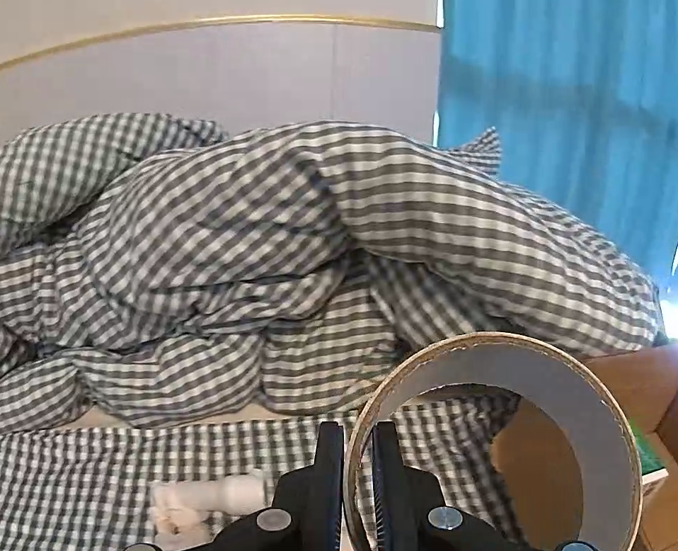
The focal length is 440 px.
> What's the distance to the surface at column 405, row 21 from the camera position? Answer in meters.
1.179 m
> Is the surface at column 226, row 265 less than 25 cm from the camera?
no
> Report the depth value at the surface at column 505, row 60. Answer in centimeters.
132.9 cm
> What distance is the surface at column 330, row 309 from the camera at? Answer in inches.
21.1 in
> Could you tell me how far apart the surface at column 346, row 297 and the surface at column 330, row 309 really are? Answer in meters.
0.024 m
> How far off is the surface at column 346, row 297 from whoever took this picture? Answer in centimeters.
53.3 cm
